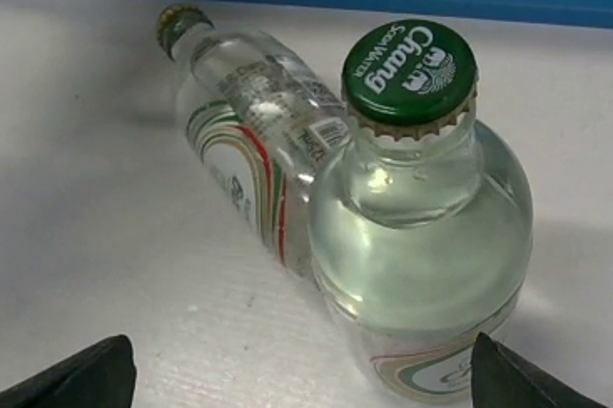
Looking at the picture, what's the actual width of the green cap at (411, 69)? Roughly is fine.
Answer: Approx. 0.03 meters
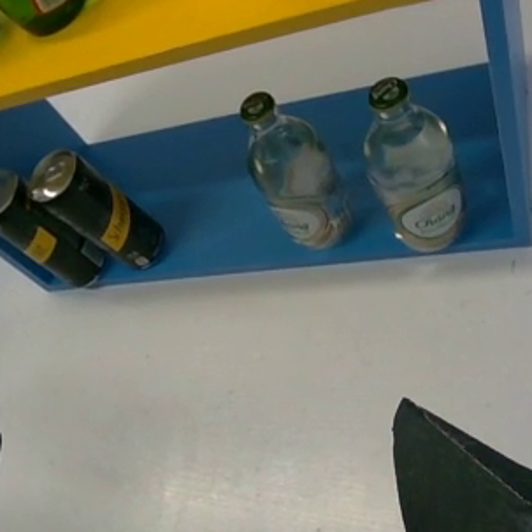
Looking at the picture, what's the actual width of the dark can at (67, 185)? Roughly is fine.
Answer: Approx. 0.05 meters
